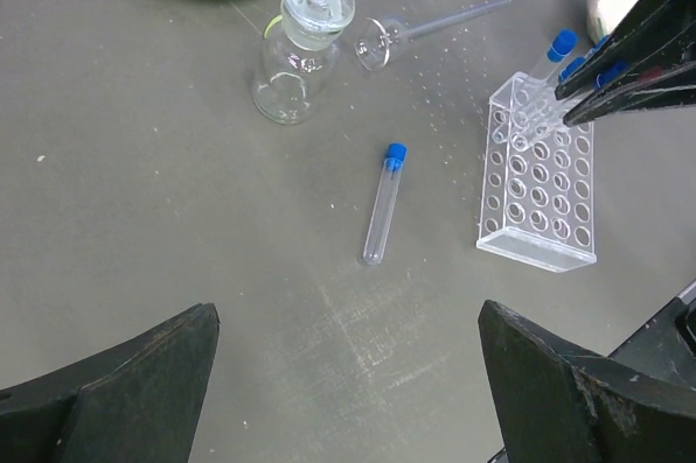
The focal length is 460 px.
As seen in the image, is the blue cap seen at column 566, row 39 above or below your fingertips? above
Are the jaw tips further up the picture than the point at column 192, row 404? yes
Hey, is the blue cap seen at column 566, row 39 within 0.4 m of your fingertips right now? yes
